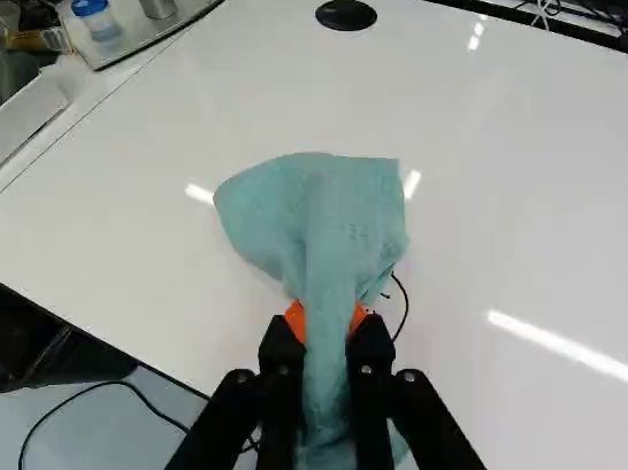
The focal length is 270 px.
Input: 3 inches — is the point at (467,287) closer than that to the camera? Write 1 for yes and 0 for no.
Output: 0
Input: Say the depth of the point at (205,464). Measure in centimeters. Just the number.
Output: 8.5
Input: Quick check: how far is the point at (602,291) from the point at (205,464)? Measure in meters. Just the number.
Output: 0.296
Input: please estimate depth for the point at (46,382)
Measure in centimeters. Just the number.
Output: 59.2
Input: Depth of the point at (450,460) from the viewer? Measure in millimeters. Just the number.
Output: 82
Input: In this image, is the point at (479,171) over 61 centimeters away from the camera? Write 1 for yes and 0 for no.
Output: 0
